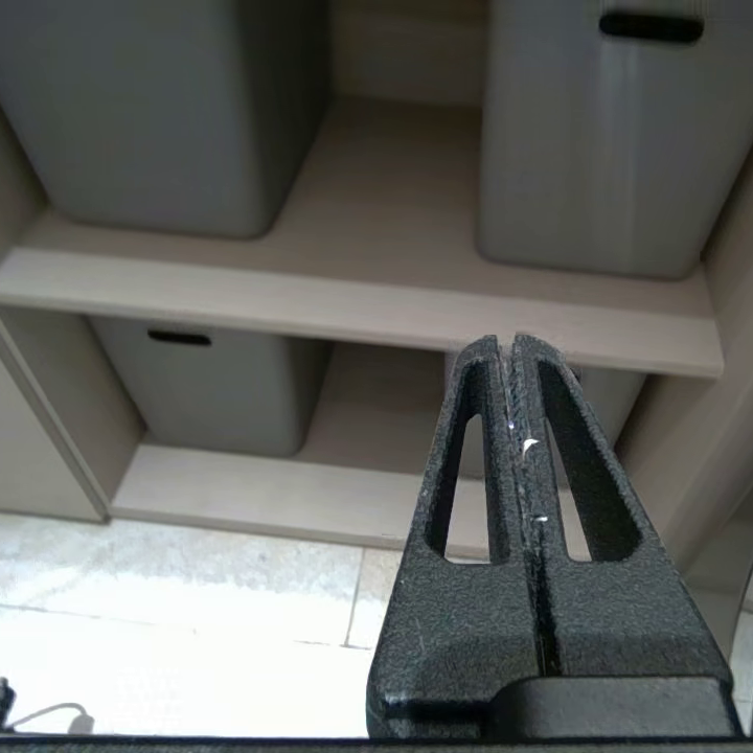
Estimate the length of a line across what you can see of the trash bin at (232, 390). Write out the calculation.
True span: about 25.4 cm
Edges: (121, 379), (316, 400)
Apparent span = sqrt((316 - 121)^2 + (400 - 379)^2) = 196 px
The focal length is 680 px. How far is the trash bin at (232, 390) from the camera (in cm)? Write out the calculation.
Depth = focal length * true span / apparent span = 680 * 25.4 / 196 = 88.1 cm
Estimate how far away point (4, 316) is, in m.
0.664
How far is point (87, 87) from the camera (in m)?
0.572
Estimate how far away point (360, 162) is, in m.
0.820
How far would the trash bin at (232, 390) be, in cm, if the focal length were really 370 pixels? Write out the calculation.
Depth = focal length * true span / apparent span = 370 * 25.4 / 196 = 47.9 cm
